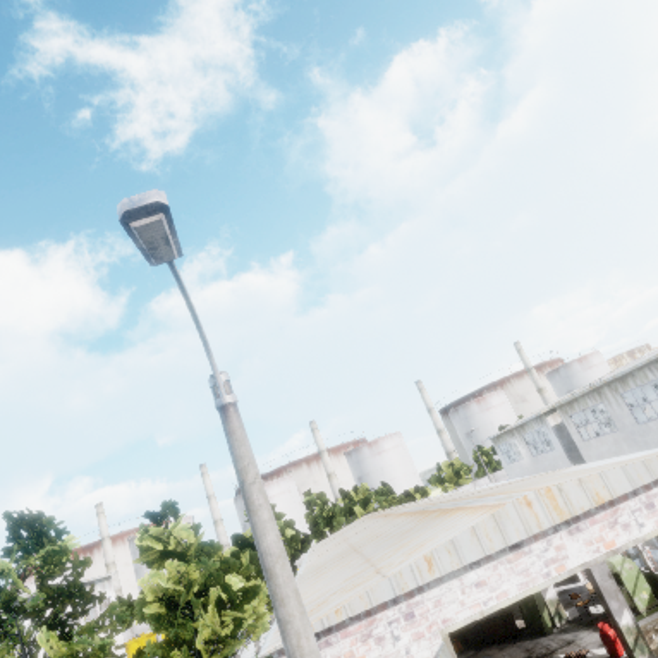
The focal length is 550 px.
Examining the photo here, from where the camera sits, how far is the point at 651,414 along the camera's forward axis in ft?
148

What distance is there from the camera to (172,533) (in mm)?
24812

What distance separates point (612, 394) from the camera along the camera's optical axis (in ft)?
121

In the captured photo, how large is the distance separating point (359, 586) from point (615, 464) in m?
7.33

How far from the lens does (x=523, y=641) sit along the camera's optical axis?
2304cm

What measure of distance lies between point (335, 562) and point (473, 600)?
11.7m

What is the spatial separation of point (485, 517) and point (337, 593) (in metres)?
4.31

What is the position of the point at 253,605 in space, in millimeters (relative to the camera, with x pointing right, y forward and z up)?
(-3874, 29481, -13758)

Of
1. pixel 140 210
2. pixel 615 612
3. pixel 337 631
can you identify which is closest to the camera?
pixel 140 210

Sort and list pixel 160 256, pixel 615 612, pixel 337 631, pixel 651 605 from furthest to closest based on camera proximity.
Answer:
pixel 651 605 → pixel 615 612 → pixel 337 631 → pixel 160 256

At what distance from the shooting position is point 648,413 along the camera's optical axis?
148 ft

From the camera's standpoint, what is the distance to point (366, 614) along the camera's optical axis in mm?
12405

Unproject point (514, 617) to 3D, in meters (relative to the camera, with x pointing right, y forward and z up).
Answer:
(8.32, 26.49, -12.80)

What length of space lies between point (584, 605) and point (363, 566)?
12.7m

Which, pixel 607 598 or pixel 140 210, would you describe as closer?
pixel 140 210

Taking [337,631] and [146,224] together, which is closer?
[146,224]

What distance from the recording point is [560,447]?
1860 inches

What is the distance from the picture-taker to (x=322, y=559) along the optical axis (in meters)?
30.1

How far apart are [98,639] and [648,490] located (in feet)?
39.6

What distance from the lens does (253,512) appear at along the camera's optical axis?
6547 mm

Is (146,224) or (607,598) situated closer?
(146,224)

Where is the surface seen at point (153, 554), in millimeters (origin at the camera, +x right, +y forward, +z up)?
(-7748, 25328, -9715)

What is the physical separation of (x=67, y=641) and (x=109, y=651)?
848mm
